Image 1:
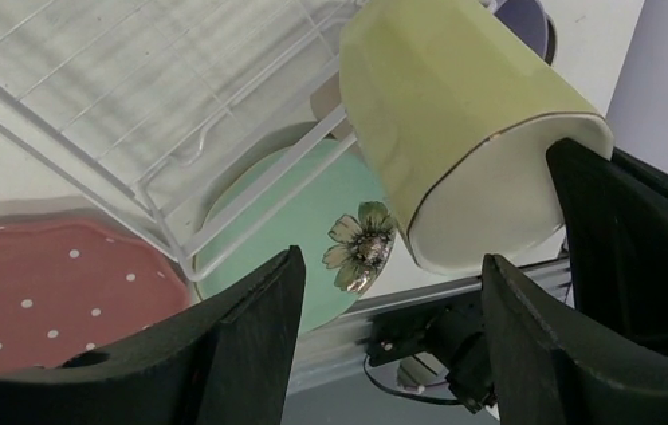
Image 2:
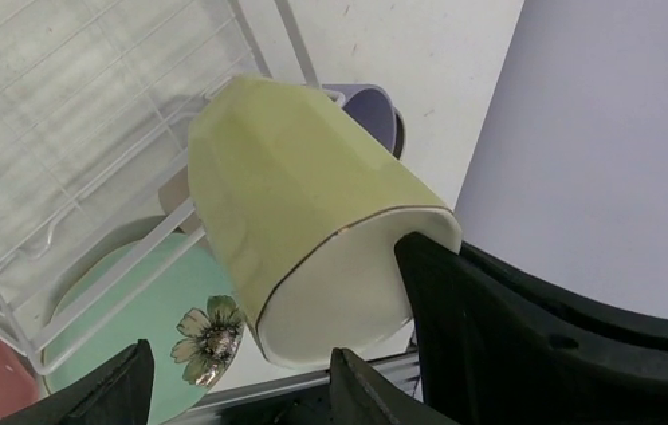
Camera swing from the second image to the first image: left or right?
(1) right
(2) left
(2)

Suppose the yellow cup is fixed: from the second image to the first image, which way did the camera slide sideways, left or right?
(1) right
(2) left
(2)

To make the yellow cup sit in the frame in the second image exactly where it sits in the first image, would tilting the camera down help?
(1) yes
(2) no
(1)

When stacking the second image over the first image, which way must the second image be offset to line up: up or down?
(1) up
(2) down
(1)

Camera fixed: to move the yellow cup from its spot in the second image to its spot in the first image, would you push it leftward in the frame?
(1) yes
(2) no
(2)

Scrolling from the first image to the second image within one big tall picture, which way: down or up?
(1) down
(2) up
(2)

